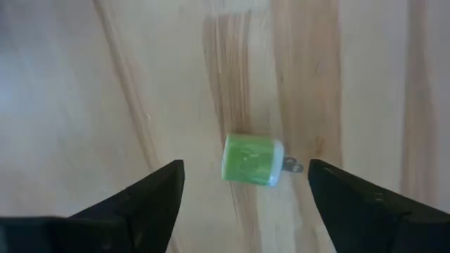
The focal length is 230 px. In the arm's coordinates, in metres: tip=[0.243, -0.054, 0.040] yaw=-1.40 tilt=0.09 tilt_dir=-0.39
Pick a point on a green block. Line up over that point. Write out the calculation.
Green block: pixel (252, 161)
Going straight down, the gripper lands at: (240, 143)
Offset right in the image ≈ 0.007 m
Offset up in the image ≈ -0.011 m
Image right, in the arm's axes = (cos(yaw), sin(yaw)) = (cos(-1.40), sin(-1.40)) = (0.170, -0.985)
Image up, in the arm's axes = (-sin(yaw), cos(yaw)) = (0.985, 0.170)
Move = offset right × image right + offset up × image up = 0.007 × (0.170, -0.985) + (-0.011) × (0.985, 0.170) = (-0.010, -0.009) m
Target = tip + move = (0.243, -0.054) + (-0.010, -0.009) = (0.233, -0.063) m
Distance to move = √((-0.010)² + (-0.009)²) = 0.013 m
Lined up already (within 0.02 m)? 0.013 < 0.02, so yes
